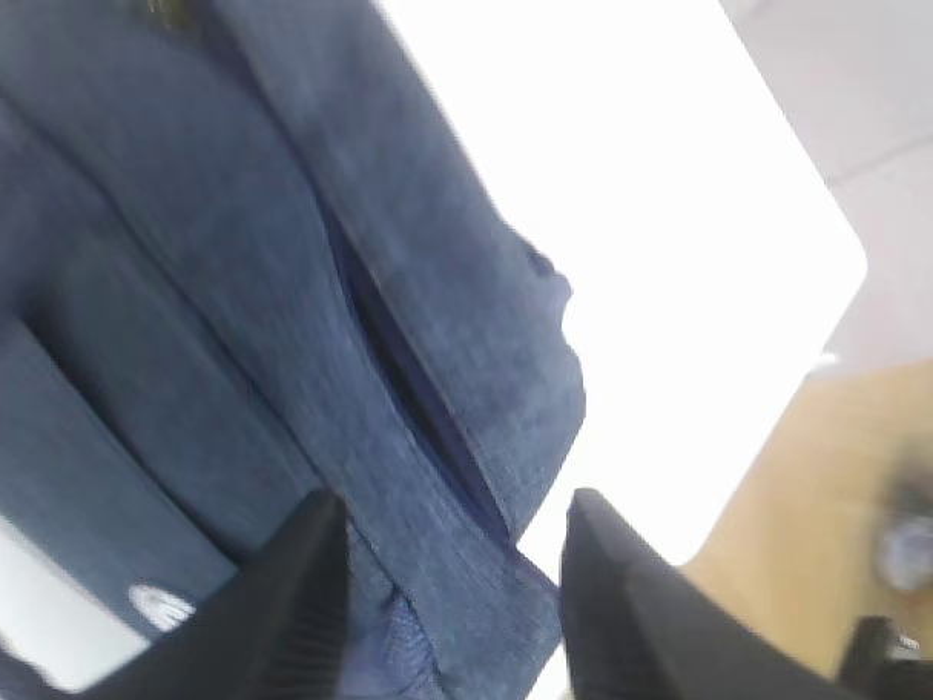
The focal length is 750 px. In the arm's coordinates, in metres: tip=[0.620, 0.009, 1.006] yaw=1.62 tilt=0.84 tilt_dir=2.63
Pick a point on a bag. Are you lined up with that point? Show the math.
Bag: at (335, 307)
Where the gripper would land if it went straight down: (149, 570)
Gap right in the picture ~ 0.001 m
Gap up in the picture ~ 0.059 m
Picture right, in the arm's axes = (cos(yaw), sin(yaw)) = (cos(1.62), sin(1.62)) = (-0.049, 0.999)
Picture up, in the arm's axes = (-sin(yaw), cos(yaw)) = (-0.999, -0.049)
Move = gap right * picture right + gap up * picture up = 0.001 * (-0.049, 0.999) + 0.059 * (-0.999, -0.049) = (-0.059, -0.002) m
Goal = tip + move = (0.620, 0.009) + (-0.059, -0.002) = (0.561, 0.007) m
Length of the move = sqrt((-0.059)**2 + (-0.002)**2) = 0.059 m
Lined up (within 0.02 m)? 0.059 >= 0.02, so no
